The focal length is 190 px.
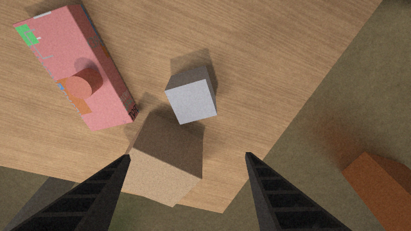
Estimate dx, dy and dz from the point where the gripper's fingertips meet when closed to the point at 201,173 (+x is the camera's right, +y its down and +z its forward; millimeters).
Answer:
(4, 65, 176)

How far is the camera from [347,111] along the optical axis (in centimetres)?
138.0

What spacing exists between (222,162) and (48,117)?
0.340 m

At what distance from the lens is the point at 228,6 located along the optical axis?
24.2cm

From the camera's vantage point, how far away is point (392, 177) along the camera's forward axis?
1.357 m

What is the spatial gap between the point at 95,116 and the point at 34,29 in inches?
5.17

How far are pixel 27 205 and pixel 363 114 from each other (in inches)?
94.07

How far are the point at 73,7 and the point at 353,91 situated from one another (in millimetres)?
1602

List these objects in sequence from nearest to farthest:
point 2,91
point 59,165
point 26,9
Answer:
point 26,9 < point 2,91 < point 59,165

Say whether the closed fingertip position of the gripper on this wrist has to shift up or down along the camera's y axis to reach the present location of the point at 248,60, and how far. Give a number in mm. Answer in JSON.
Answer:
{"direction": "up", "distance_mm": 108}

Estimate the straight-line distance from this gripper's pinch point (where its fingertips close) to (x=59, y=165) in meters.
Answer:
0.425

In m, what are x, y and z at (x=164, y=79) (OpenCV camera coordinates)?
(-0.066, -0.057, 0.296)

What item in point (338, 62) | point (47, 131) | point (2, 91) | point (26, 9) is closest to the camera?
point (26, 9)

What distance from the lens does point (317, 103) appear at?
1346 millimetres

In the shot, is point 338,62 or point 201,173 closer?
point 201,173

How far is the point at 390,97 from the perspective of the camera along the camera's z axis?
132.0cm

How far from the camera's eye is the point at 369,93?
1.304m

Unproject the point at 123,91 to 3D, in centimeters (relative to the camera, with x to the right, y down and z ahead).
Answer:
(-12.9, -3.7, 29.0)

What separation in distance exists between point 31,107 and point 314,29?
18.56 inches

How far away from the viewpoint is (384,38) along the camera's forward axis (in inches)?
43.67

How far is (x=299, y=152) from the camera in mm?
1602

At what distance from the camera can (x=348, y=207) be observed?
2041 millimetres

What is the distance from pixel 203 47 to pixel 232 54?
4.5 cm

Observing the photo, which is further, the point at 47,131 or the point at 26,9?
the point at 47,131

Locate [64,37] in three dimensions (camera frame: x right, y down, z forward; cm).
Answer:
(-17.6, -9.8, 23.2)

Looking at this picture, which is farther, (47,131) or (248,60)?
(47,131)

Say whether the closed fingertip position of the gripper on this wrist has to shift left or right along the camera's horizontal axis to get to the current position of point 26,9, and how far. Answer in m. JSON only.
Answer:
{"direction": "left", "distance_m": 0.225}
